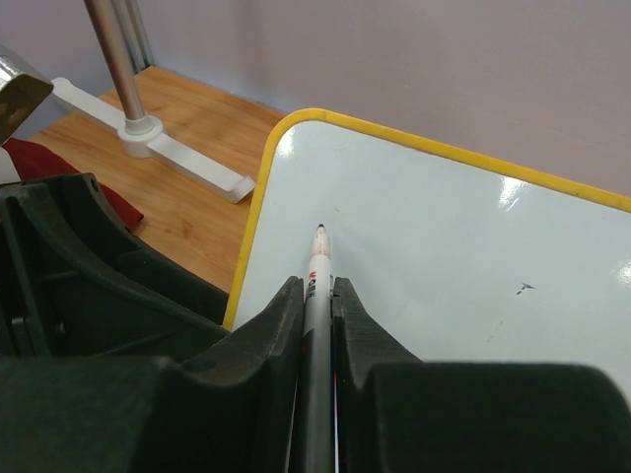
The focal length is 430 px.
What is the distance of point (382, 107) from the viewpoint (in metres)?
0.546

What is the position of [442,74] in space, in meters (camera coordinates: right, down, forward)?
(0.145, -0.186, 0.475)

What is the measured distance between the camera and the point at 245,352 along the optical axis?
8.4 cm

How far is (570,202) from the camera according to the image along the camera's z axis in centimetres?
17.3

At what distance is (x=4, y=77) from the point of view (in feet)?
0.562

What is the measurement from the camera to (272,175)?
0.692 feet

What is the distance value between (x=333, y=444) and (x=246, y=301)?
144mm

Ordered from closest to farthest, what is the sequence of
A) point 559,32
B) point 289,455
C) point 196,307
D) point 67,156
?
point 289,455
point 196,307
point 559,32
point 67,156

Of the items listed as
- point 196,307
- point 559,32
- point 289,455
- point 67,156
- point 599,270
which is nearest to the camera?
point 289,455

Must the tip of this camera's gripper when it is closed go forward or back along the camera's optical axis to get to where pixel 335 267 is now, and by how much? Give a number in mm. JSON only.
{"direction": "forward", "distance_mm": 59}

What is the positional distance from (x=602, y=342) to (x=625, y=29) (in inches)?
13.02

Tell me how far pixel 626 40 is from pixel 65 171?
61.0cm

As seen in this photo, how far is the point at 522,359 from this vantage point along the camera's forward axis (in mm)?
189

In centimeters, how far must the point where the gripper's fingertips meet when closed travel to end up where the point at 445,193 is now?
7.8

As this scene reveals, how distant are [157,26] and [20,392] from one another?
2.462ft

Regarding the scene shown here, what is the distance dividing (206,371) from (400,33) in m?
0.484

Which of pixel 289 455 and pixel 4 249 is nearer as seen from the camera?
pixel 289 455

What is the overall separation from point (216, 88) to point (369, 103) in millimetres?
254

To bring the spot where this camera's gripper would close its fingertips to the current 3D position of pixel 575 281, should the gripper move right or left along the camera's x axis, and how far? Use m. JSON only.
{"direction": "right", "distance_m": 0.111}

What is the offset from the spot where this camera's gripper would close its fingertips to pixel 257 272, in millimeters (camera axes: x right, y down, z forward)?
(-32, 0, 73)

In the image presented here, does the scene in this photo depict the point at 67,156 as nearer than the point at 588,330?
No

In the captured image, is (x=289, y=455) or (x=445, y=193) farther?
(x=445, y=193)

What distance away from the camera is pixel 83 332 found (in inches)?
7.50

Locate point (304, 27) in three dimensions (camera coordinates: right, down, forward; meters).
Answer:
(-0.014, -0.262, 0.527)

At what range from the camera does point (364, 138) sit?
195 mm

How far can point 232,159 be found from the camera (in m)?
0.552

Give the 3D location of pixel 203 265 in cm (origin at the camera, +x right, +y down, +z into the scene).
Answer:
(-11.5, 3.0, 44.5)
